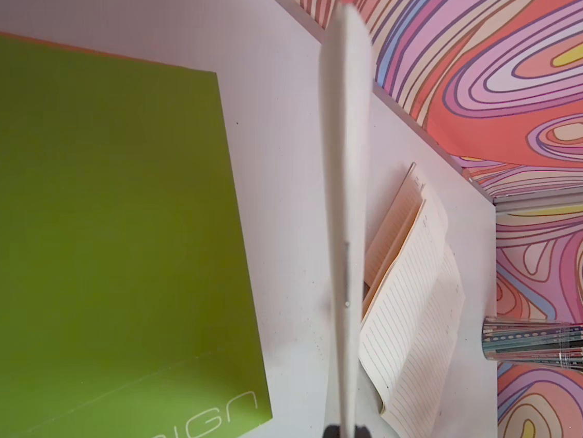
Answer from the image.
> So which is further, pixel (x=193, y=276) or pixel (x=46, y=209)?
pixel (x=193, y=276)
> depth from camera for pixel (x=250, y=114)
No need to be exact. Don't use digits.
two hundred eighty-six millimetres
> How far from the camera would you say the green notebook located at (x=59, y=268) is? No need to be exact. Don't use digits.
one hundred seventy millimetres
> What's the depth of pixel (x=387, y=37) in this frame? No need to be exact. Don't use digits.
three hundred ninety-three millimetres
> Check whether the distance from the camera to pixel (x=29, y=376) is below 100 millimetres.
no
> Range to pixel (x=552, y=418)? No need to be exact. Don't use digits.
six hundred thirty-six millimetres
